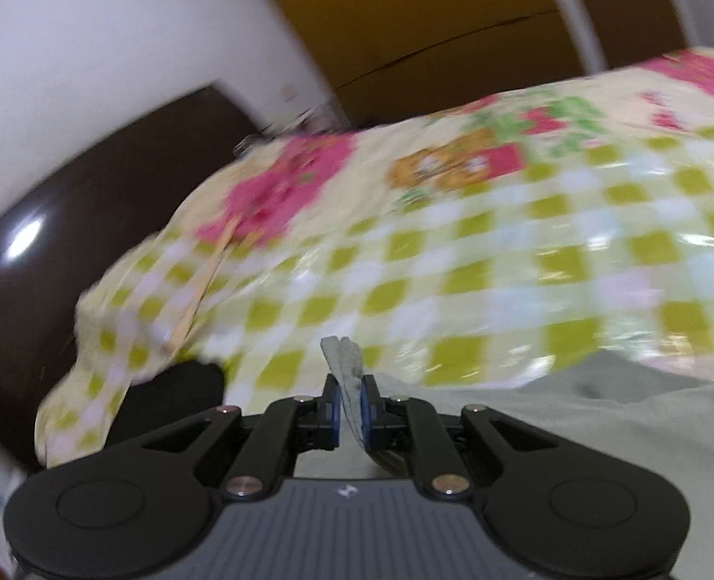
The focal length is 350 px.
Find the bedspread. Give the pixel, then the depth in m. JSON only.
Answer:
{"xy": [446, 266], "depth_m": 0.423}

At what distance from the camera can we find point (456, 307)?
35.1 cm

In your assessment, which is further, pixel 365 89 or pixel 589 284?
pixel 365 89

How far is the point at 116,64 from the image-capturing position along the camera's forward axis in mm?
948

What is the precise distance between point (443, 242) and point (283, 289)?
0.878 ft

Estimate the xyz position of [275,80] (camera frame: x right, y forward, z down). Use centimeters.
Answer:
(-46.7, 175.9, -123.0)

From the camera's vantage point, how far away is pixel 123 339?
24.99 inches

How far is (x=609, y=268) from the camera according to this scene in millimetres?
286

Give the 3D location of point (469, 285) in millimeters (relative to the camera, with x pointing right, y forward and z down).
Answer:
(123, 369, -5)

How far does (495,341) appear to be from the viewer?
0.30 meters

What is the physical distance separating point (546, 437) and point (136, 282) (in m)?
0.83

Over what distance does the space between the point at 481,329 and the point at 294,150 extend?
1.10 metres

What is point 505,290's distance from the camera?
13.21 inches

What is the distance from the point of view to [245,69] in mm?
1547

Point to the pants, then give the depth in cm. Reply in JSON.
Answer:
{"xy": [587, 407], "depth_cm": 17.2}

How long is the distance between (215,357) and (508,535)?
0.54 m

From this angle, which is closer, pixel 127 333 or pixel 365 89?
pixel 127 333

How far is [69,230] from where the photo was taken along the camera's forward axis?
2.468 ft

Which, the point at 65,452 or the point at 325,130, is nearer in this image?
the point at 65,452

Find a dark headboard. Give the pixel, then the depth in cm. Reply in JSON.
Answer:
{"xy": [92, 195], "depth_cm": 82.7}
